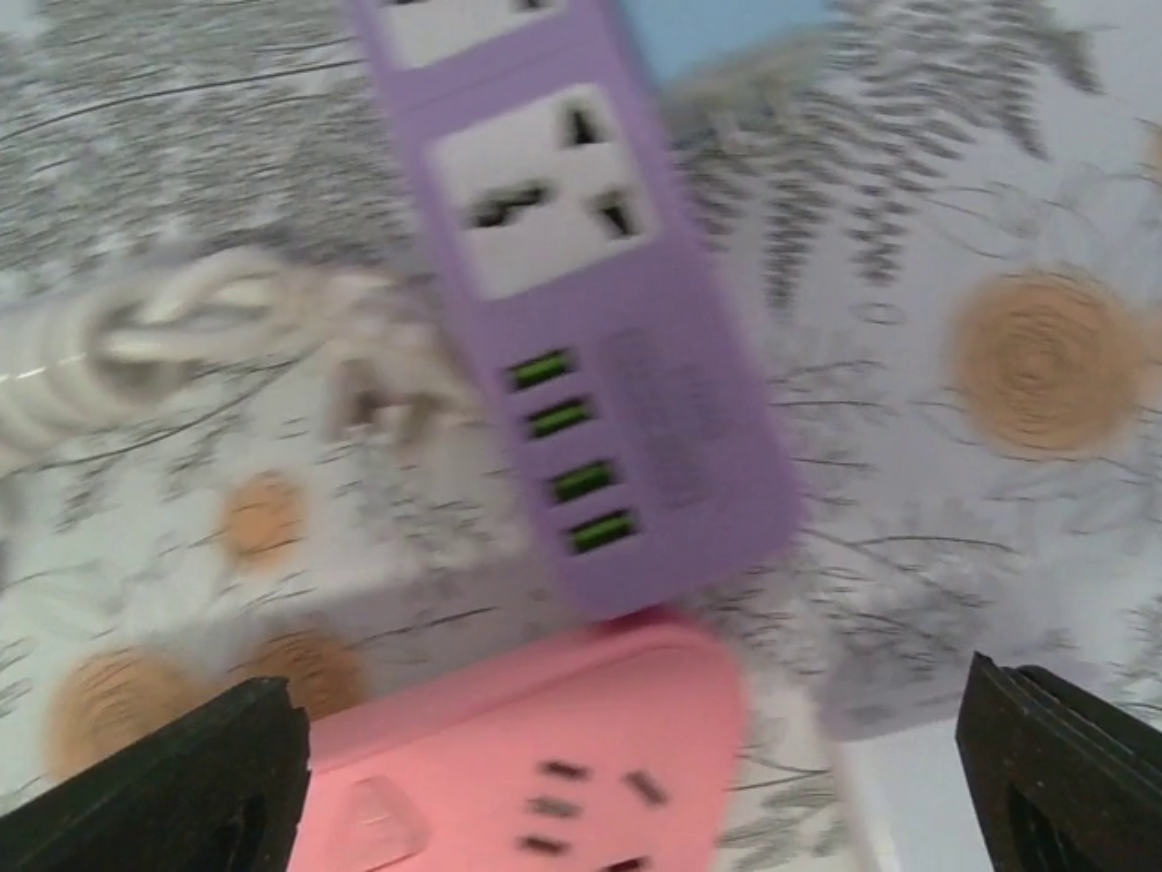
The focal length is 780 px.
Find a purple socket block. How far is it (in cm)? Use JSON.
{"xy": [632, 313], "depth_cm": 14.1}
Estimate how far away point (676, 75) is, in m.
0.149
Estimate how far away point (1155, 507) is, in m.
0.159
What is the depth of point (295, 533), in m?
0.172
